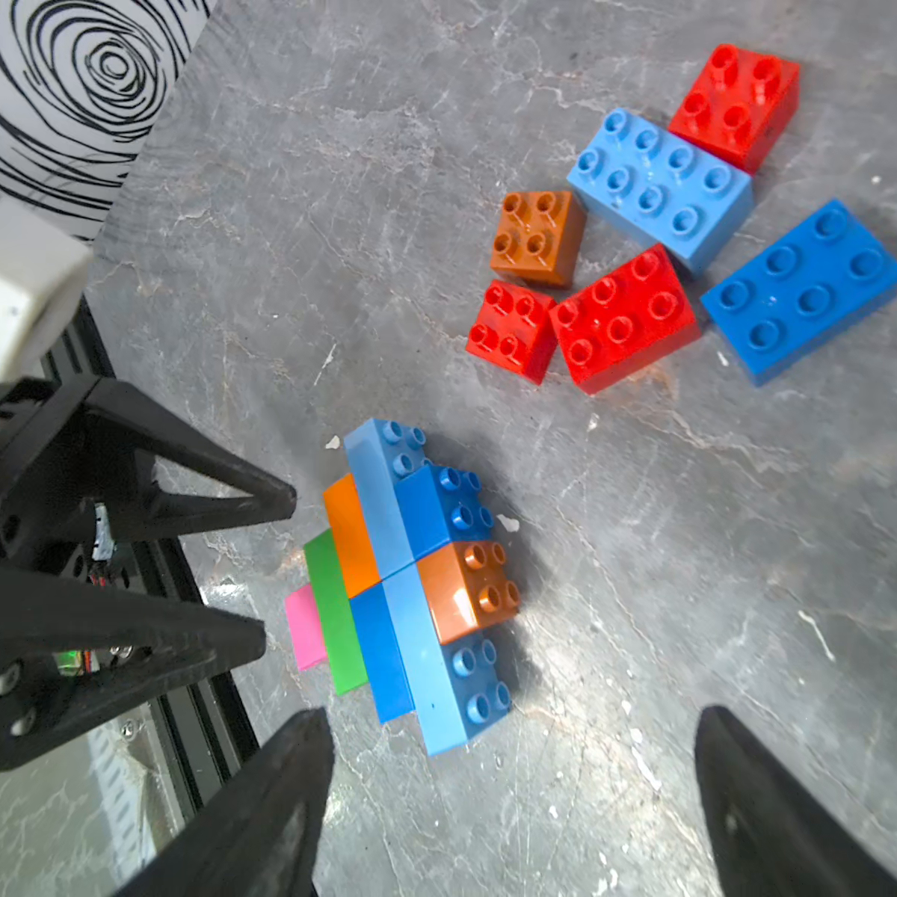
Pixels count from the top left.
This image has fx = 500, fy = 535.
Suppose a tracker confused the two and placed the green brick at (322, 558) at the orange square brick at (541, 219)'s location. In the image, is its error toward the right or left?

right

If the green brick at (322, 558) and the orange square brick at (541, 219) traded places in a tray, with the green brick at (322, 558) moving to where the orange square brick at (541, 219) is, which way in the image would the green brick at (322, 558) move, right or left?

right

